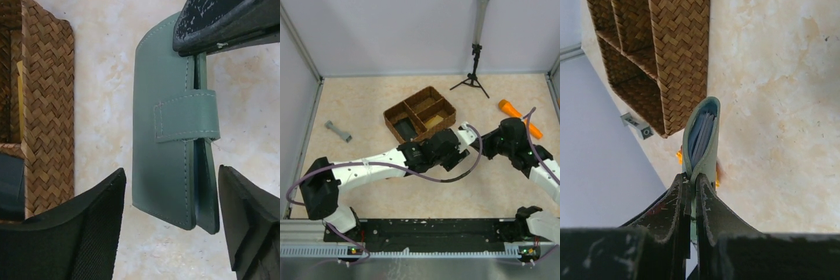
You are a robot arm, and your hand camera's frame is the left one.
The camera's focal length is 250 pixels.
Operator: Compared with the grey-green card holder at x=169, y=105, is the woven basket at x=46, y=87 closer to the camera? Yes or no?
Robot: no
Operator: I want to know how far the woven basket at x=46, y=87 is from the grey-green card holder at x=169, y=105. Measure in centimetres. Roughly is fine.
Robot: About 20 centimetres apart.
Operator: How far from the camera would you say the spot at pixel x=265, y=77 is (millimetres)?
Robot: Around 254 millimetres.
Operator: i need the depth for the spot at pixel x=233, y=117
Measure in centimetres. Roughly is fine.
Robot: It's about 27 centimetres away.
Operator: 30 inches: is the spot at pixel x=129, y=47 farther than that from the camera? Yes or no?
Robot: no
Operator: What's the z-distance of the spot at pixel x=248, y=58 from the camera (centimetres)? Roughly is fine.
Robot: Depth: 26 centimetres.
